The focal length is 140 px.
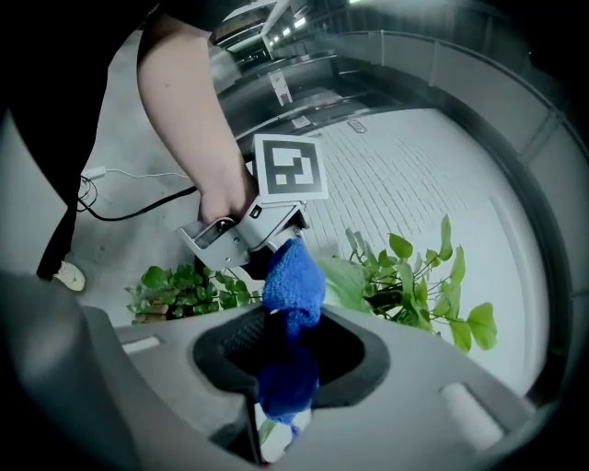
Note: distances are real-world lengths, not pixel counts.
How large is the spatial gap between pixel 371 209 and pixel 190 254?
1.495m

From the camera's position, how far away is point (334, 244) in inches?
32.74

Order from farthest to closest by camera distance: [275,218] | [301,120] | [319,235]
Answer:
[301,120] → [319,235] → [275,218]

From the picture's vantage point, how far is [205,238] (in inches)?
4.93

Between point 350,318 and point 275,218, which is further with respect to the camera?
point 275,218

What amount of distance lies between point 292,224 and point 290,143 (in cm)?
7.7

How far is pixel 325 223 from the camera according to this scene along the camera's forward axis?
2.945 feet

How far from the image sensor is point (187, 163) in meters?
0.101

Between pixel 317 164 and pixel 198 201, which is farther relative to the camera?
pixel 198 201

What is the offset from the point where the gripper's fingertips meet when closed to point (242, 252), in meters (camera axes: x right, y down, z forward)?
(-0.044, -0.036, 0.025)

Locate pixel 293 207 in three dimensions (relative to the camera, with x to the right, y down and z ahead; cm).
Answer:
(-0.1, -2.3, 11.6)

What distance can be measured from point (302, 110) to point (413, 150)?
1.972 m

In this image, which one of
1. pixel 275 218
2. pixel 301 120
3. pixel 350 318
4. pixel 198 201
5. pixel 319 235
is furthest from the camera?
pixel 301 120

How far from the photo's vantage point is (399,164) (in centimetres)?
87.0

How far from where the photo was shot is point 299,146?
0.115 m

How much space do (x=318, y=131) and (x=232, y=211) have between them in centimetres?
160.7

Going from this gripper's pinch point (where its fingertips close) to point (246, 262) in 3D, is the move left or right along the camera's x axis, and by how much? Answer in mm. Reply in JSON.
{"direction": "left", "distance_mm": 43}

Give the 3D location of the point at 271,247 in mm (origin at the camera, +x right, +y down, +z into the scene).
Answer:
(-23, 12, 133)

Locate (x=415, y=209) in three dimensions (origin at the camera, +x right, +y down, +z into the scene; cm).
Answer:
(79.2, -17.0, 73.6)

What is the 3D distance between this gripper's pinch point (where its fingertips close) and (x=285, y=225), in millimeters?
67

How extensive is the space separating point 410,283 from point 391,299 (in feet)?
0.537

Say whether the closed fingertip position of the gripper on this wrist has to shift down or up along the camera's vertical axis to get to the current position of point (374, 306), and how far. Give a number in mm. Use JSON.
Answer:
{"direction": "down", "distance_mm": 181}

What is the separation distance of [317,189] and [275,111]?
3271mm

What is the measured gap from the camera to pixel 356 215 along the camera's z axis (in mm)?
849

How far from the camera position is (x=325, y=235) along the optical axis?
86.8 centimetres

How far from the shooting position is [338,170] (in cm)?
101.4

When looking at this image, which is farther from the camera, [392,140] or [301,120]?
[301,120]
